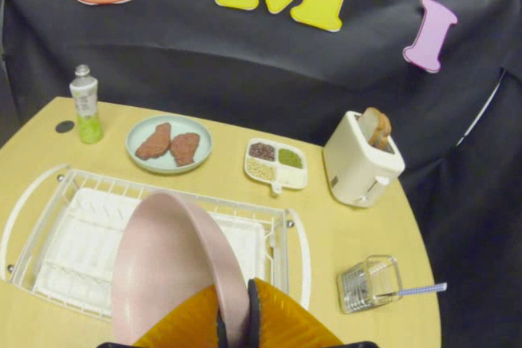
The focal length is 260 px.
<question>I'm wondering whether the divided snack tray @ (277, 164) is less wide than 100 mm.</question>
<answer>no</answer>
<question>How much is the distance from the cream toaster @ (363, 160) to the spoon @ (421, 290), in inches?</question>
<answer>Approximately 12.9 in.</answer>
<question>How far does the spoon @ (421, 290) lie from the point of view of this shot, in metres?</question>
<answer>The spoon @ (421, 290) sits about 0.296 m away.</answer>
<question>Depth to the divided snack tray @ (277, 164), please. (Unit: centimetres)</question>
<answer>Looks like 63.9 cm.</answer>
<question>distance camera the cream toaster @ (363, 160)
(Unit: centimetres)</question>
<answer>That's 50.5 cm.</answer>
